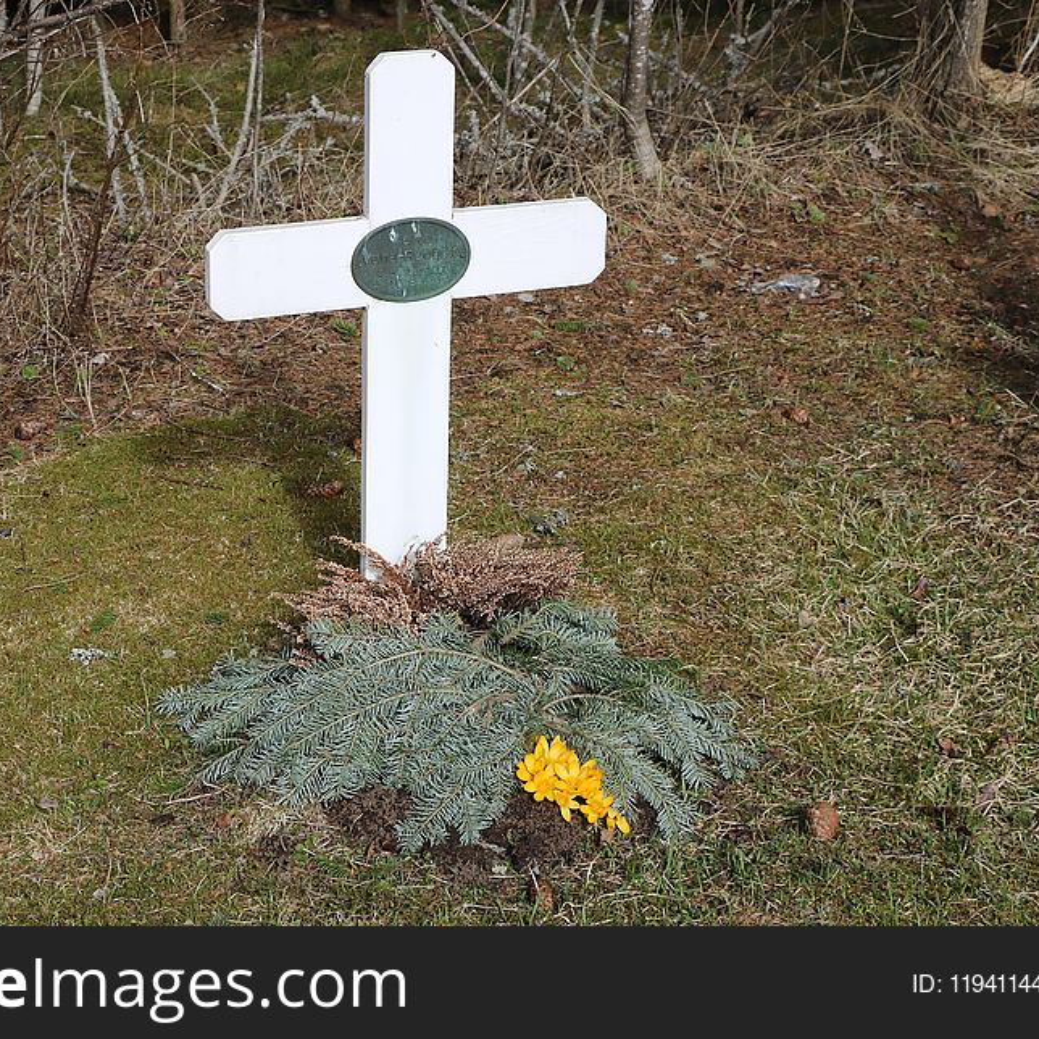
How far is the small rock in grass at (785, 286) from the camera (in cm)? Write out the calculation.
Opposite edges: (752, 285), (820, 287)
Physical span ≈ 27.8 cm
Span in the image = sqrt((820 - 752)^2 + (287 - 285)^2) = 68 px
Focal length ≈ 1660 px
Distance = focal length * physical span / span in the image = 1660 * 27.8 / 68 = 678.6 cm
